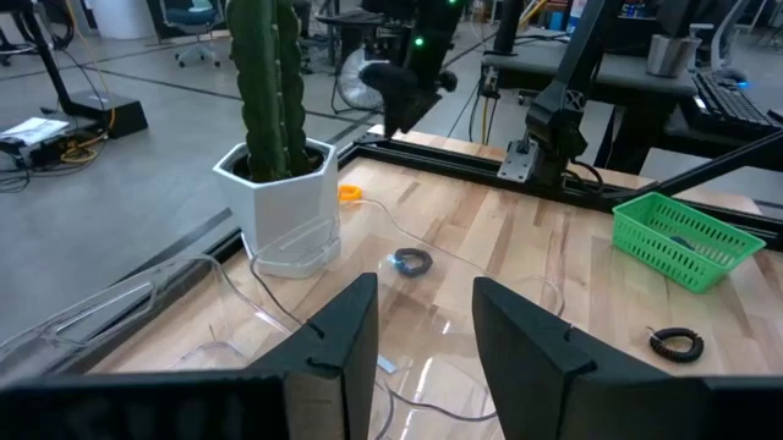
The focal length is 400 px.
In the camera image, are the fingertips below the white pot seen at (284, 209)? yes
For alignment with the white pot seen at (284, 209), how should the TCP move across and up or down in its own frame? left: 0.135 meters, down: 0.080 meters
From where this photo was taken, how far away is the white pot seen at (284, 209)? about 0.442 meters
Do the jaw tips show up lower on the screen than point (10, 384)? no
